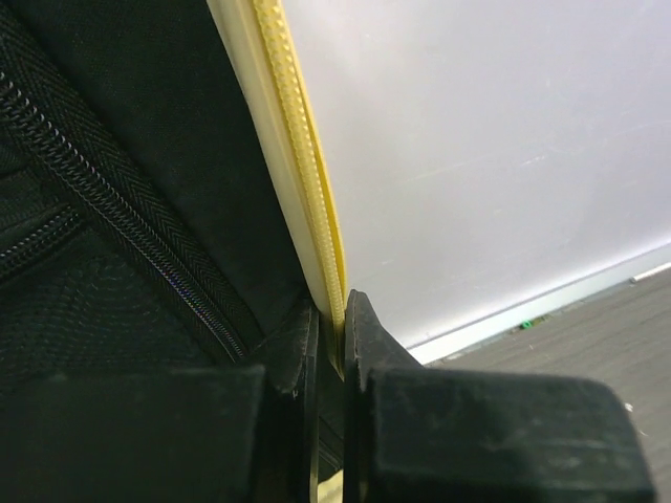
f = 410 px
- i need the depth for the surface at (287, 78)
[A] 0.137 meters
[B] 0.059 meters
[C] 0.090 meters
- C
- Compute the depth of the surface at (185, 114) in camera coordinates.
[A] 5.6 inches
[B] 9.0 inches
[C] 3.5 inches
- A
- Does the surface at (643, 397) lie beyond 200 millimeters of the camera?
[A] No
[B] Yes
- B
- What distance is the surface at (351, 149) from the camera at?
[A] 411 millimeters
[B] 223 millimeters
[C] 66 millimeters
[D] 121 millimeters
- B
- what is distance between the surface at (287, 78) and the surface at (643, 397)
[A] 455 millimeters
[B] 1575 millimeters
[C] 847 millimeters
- A
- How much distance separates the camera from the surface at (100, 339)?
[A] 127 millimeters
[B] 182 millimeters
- B
